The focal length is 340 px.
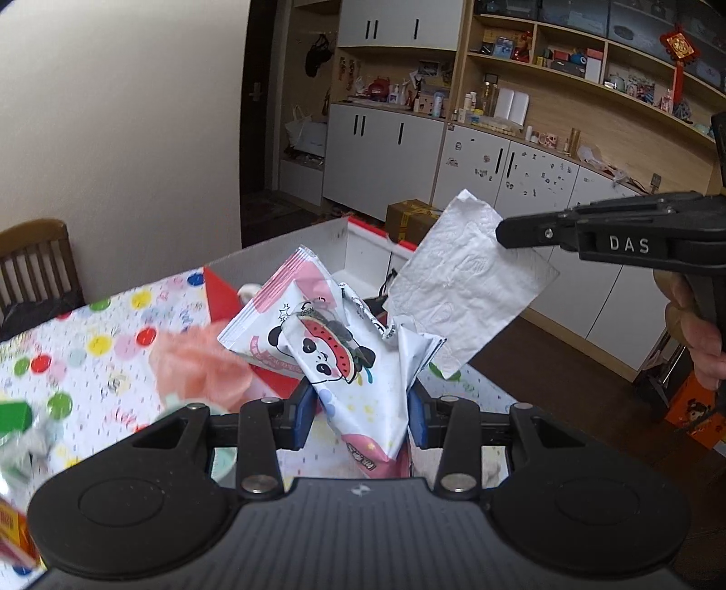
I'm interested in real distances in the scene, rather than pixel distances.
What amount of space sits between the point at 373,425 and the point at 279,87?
3203 mm

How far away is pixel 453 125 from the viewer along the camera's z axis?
5.794 ft

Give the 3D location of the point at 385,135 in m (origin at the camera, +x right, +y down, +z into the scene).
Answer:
(0.176, -1.137, 2.107)

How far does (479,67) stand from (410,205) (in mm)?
1059

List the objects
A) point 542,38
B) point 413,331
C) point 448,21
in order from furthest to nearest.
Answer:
1. point 448,21
2. point 542,38
3. point 413,331

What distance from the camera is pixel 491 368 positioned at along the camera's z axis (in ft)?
5.05

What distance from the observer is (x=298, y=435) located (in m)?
0.10

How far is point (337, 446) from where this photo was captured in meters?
0.34

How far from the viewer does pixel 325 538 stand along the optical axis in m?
0.04

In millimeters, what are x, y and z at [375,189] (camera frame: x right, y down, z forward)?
(114, -815, 2347)

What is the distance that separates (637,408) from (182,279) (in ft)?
6.99

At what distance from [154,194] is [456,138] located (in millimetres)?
1628

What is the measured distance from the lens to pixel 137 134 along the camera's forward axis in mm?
864

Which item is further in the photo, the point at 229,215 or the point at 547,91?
the point at 547,91

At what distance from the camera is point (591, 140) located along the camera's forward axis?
146.6 cm

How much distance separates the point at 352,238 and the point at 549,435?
54.1cm

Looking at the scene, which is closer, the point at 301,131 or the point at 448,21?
the point at 448,21

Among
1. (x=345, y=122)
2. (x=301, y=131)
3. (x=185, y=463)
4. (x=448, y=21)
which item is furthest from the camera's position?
(x=301, y=131)

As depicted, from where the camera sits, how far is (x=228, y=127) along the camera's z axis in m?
1.12

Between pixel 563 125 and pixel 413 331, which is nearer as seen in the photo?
pixel 413 331

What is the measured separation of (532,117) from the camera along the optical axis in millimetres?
1674

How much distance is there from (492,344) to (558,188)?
3.000ft

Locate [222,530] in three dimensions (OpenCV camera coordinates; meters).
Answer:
(-0.023, 0.039, 0.044)
